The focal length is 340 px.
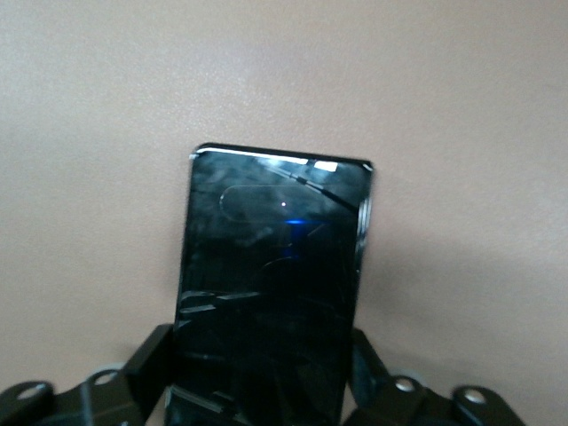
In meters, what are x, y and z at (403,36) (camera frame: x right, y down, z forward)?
(0.048, -0.073, 0.140)

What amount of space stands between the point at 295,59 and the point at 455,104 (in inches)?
2.71

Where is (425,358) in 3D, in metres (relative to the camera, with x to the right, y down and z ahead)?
(0.060, 0.062, 0.146)

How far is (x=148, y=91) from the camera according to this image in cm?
14.6

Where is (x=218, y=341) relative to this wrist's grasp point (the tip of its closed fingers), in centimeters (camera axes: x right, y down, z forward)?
(-1.6, -1.0, -2.9)

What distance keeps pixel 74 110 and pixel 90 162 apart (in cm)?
2.4

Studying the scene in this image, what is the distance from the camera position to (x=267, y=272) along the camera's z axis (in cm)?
13.3

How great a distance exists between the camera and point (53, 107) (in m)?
0.148

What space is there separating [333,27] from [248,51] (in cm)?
3.6

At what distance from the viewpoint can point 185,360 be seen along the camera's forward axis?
0.448 feet

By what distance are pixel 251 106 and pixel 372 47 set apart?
0.055 metres

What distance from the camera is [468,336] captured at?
14.5cm

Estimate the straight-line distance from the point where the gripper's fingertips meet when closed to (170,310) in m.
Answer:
0.046

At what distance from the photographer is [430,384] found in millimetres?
146

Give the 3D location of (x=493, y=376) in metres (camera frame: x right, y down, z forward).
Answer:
(0.089, 0.069, 0.145)

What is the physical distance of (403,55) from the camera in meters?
0.140

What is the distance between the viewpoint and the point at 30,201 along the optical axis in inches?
5.93

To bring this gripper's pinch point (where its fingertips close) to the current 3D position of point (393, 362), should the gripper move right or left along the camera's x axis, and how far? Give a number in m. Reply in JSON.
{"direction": "right", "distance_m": 0.057}

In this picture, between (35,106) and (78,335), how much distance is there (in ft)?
0.337

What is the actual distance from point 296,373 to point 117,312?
0.083 meters

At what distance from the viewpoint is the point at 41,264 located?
0.498 ft
